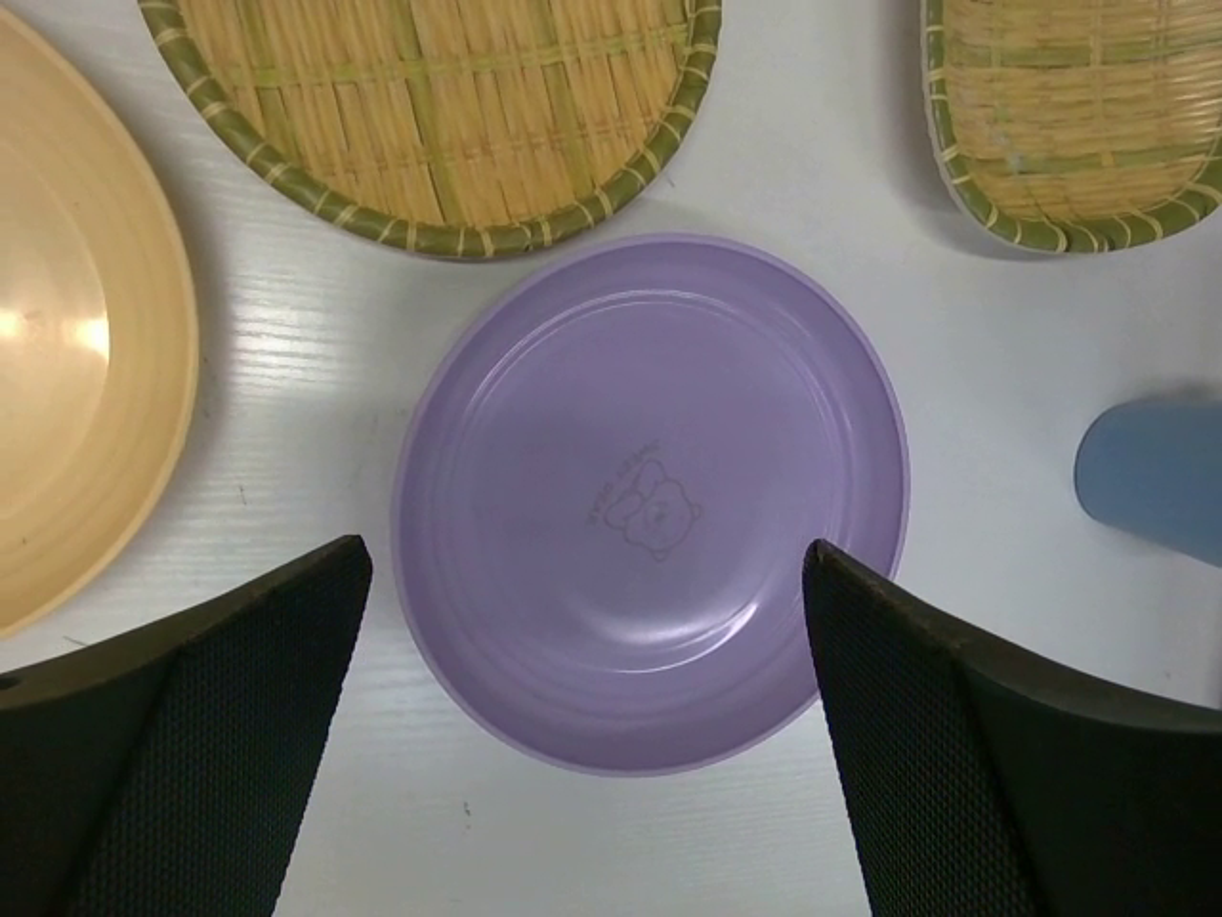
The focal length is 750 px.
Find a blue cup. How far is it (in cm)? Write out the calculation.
Position in the image: (1148, 476)
Edge pixels: (1148, 402), (1148, 539)
Apparent size = 539 − 402 = 137 px
Actual size ≈ 6.3 cm
Distance from the camera = focal length × actual size ÷ apparent size = 750 × 6.3 ÷ 137 = 34.5 cm
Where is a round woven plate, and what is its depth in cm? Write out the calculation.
Position in the image: (451, 128)
Edge pixels: (214, 128), (688, 128)
Apparent size = 688 − 214 = 474 px
Actual size ≈ 14.6 cm
Distance from the camera = focal length × actual size ÷ apparent size = 750 × 14.6 ÷ 474 = 23.1 cm
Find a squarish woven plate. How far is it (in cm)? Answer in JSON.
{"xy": [1075, 109], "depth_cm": 31.7}
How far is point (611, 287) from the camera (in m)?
0.266
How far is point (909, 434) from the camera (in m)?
0.325
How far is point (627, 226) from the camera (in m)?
0.274
